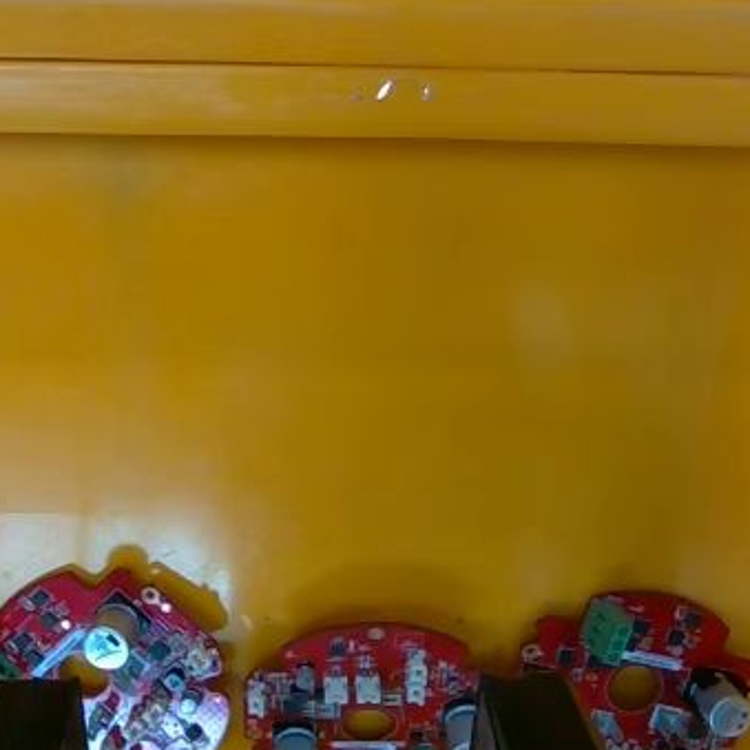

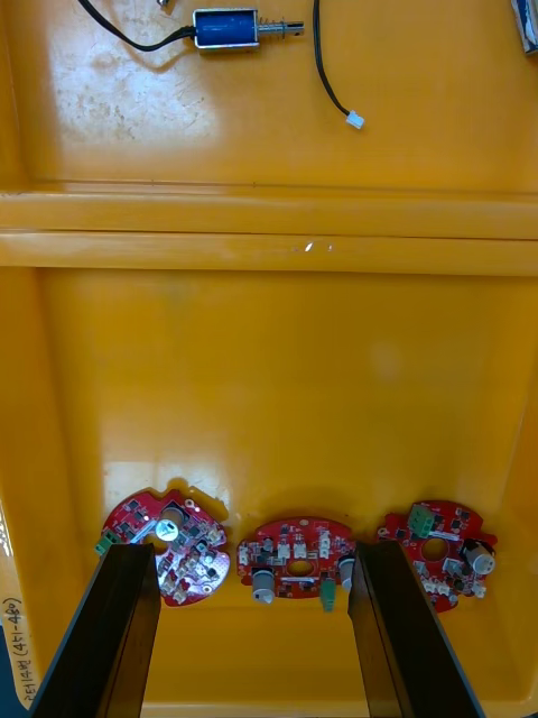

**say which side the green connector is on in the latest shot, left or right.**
right

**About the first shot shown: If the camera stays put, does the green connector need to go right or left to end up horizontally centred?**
left

